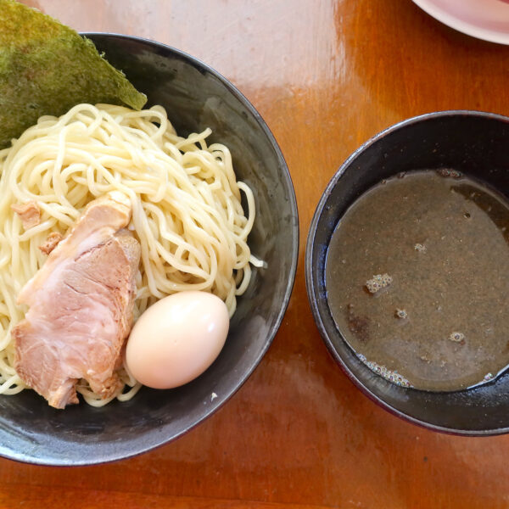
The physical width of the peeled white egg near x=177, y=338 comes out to 0.039m.
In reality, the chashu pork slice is 0.055m wide.
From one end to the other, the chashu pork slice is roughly 0.107m.
